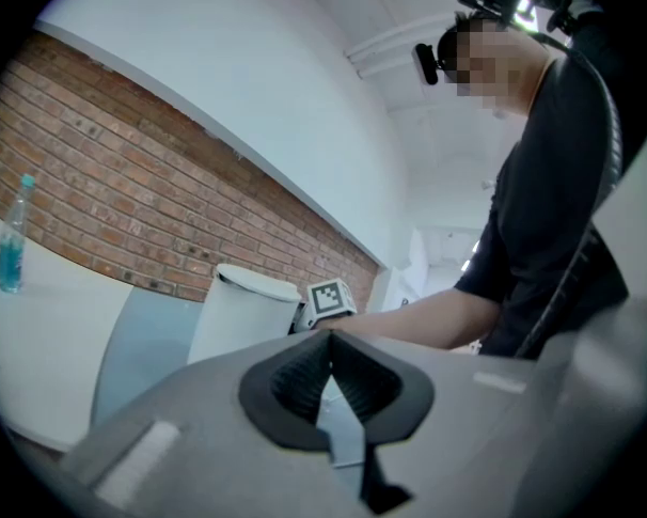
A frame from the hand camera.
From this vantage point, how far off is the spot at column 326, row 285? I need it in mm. Its depth is about 297 millimeters.
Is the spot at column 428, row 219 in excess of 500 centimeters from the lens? No.
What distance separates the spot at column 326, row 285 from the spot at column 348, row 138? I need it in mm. roughly 1118 millimeters
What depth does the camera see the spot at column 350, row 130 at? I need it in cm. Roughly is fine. The depth is 95 centimeters.
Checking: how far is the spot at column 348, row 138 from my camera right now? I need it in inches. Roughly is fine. 37 inches, roughly.
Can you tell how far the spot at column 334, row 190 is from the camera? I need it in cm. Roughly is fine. Approximately 93 centimeters.
